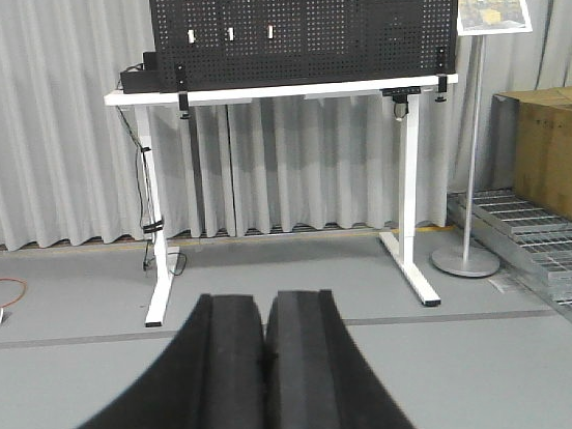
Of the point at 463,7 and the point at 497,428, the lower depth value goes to the point at 497,428.
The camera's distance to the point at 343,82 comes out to 1.70 m.
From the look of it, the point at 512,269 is 2.15 m from the camera.
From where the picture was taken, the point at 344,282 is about 2.14 m away.
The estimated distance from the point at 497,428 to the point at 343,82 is 1.10 m.
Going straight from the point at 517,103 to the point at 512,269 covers 0.82 m.
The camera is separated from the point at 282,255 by 2.40 m.
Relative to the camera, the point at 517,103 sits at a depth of 2.44 m.
